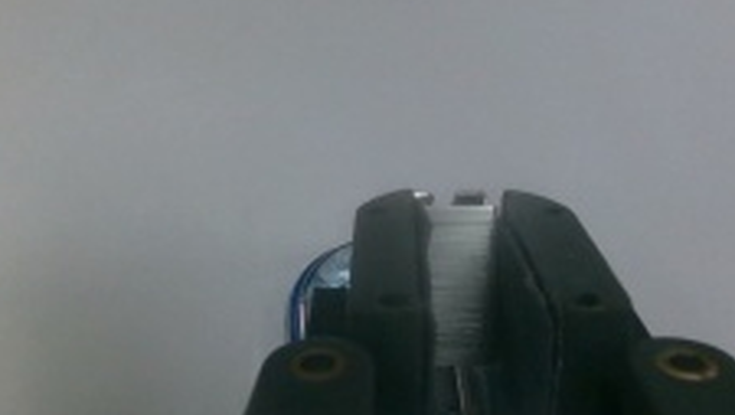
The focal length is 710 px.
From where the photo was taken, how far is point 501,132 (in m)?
0.178

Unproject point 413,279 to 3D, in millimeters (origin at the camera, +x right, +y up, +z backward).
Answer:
(5, -8, -79)

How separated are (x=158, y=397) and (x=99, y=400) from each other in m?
0.012

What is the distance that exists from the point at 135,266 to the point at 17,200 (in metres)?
0.033

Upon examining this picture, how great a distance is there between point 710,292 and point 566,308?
0.349ft

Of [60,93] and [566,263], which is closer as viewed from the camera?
[566,263]

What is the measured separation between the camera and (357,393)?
63mm

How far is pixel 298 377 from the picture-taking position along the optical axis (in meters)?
0.066

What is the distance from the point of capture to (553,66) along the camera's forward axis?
0.620 feet

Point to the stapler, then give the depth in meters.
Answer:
(458, 292), 0.098 meters

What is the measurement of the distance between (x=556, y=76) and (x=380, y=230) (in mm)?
114

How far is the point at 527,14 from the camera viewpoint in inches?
7.78

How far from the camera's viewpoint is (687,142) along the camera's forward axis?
0.586 ft

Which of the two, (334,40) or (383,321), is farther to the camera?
(334,40)

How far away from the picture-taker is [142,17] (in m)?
0.193

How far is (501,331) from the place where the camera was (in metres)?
0.094

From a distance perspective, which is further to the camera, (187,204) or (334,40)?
(334,40)

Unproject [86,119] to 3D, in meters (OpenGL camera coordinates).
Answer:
(-0.069, 0.022, -0.177)
